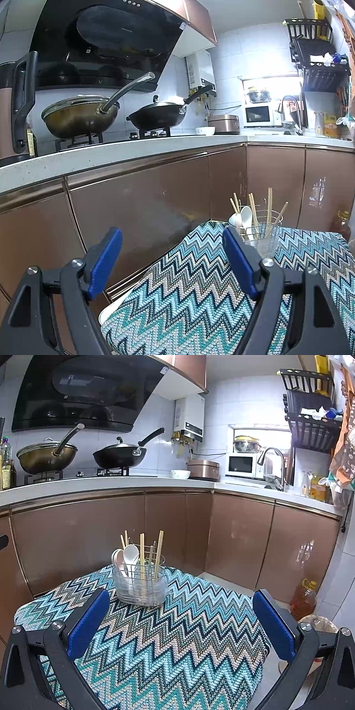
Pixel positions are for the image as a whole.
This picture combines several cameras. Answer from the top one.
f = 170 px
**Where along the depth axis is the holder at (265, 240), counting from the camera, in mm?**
355mm

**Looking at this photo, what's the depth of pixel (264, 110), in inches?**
56.5in

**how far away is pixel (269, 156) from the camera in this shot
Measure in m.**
1.070m

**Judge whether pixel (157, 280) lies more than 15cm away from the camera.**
yes

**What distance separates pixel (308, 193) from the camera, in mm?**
915mm

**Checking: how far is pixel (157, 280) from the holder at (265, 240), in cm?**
29.1cm

